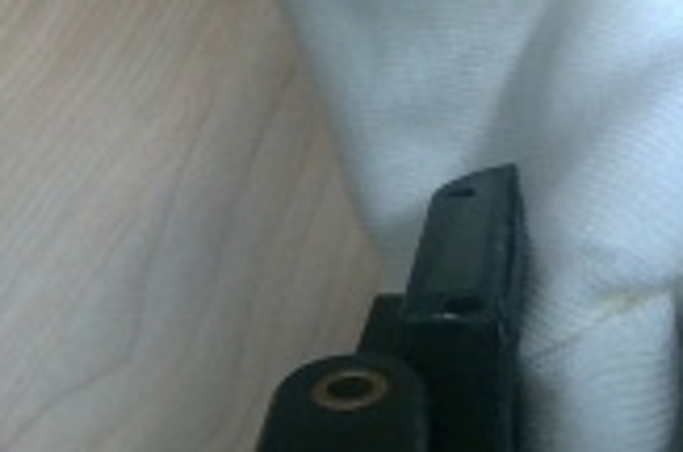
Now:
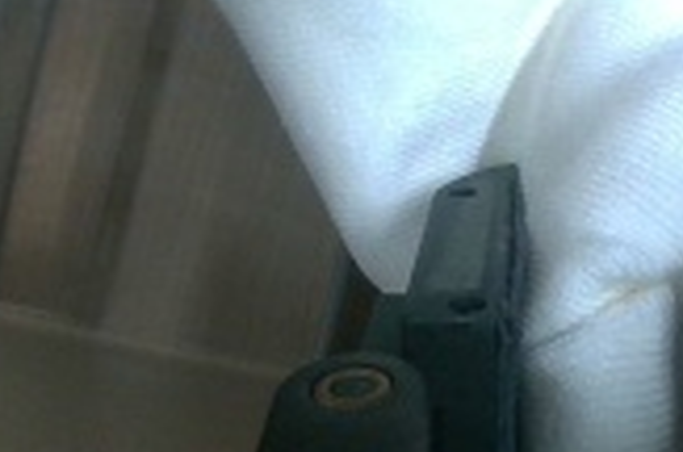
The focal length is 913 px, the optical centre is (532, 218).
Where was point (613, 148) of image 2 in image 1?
moved
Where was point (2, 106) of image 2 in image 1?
out of view
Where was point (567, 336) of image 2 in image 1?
moved
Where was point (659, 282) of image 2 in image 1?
moved
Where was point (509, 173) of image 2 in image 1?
moved
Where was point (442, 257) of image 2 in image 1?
on the gripper
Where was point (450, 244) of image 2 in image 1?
on the gripper
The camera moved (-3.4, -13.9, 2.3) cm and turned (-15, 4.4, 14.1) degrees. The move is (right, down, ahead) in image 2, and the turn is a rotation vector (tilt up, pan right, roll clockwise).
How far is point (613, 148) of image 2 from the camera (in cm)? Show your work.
In image 1: it moved, so can't triangulate
Estimated depth ≈ 9.1 cm
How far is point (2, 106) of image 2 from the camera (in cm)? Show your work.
In image 1: out of view, so can't triangulate
Estimated depth ≈ 14.2 cm
